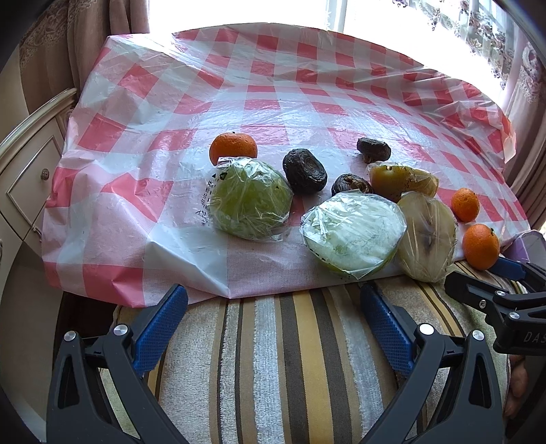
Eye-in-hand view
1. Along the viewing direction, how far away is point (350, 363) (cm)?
8.5cm
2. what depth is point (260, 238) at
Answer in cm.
13.5cm
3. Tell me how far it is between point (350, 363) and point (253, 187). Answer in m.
0.115m
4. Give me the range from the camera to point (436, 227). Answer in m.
0.118m
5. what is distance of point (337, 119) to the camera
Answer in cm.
28.3cm
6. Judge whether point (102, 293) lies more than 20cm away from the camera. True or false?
False
